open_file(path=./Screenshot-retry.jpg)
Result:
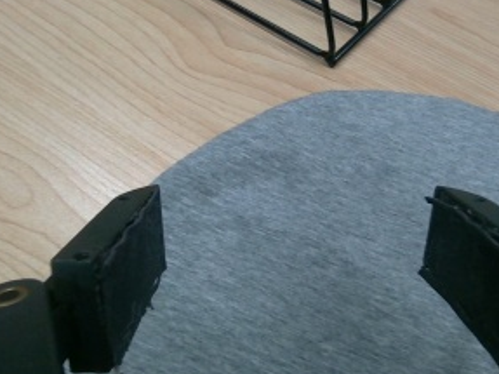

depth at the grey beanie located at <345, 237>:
13.8 cm
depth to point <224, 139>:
15.0 cm
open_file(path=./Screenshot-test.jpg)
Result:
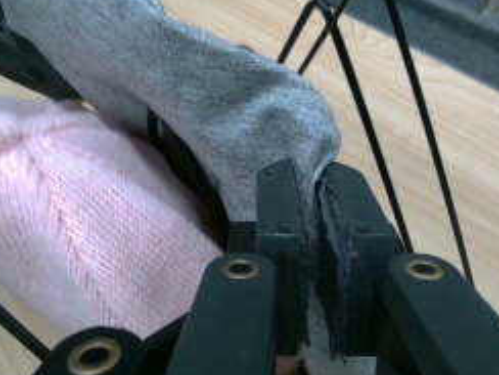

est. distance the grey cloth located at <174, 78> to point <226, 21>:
36.3 cm
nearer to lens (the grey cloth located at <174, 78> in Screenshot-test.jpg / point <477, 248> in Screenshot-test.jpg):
The grey cloth located at <174, 78> in Screenshot-test.jpg
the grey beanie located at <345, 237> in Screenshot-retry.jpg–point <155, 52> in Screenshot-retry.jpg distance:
12.8 cm
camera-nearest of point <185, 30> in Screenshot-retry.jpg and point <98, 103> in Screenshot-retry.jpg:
Point <98, 103> in Screenshot-retry.jpg
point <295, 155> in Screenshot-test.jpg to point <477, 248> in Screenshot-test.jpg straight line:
22.7 cm
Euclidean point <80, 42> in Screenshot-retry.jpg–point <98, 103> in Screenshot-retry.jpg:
4.3 cm
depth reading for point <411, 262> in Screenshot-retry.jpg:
13.4 cm
